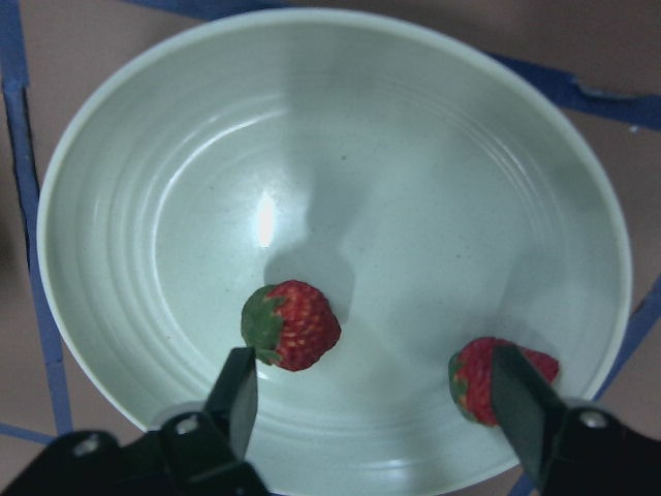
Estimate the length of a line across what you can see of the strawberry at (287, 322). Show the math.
True size ≈ 3.2 cm
Opposite edges: (260, 289), (318, 359)
Apparent size = √((318 − 260)² + (359 − 289)²) = 91 px
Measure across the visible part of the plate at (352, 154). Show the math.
True size ≈ 18.4 cm
Opposite edges: (38, 252), (628, 252)
Apparent size = 628 − 38 = 590 px
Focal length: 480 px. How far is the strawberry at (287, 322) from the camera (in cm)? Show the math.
Distance from the camera = focal length × true size / apparent size = 480 × 3.2 / 91 = 16.9 cm
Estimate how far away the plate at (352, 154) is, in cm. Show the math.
Distance from the camera = focal length × true size / apparent size = 480 × 18.4 / 590 = 15.0 cm
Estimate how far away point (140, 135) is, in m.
0.146
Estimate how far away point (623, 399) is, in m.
0.199
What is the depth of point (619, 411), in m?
0.203
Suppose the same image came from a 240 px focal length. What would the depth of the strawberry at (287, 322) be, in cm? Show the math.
Distance from the camera = focal length × true size / apparent size = 240 × 3.2 / 91 = 8.4 cm
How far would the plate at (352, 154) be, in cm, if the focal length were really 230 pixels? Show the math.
Distance from the camera = focal length × true size / apparent size = 230 × 18.4 / 590 = 7.2 cm
